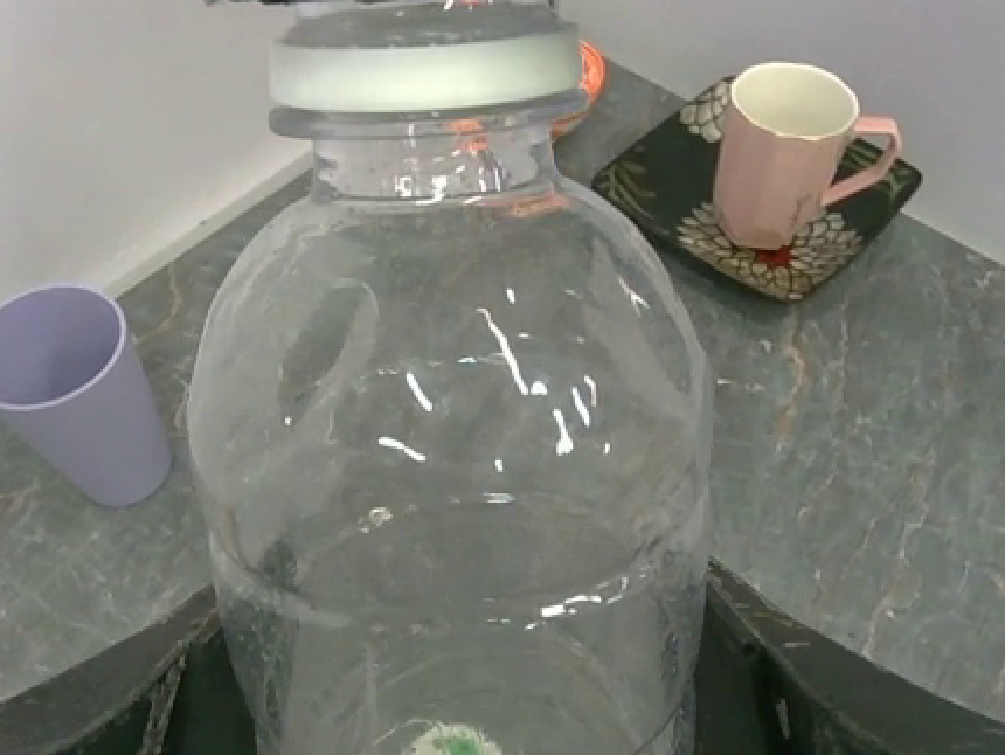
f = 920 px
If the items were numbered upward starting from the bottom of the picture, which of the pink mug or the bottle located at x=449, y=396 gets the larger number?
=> the pink mug
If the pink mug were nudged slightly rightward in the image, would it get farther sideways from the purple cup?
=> yes
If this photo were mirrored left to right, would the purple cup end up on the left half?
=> no
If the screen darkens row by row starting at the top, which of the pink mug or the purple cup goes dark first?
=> the pink mug
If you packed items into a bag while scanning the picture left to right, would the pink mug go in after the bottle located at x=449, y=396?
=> yes
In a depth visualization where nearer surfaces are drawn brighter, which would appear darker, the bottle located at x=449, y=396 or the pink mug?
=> the pink mug
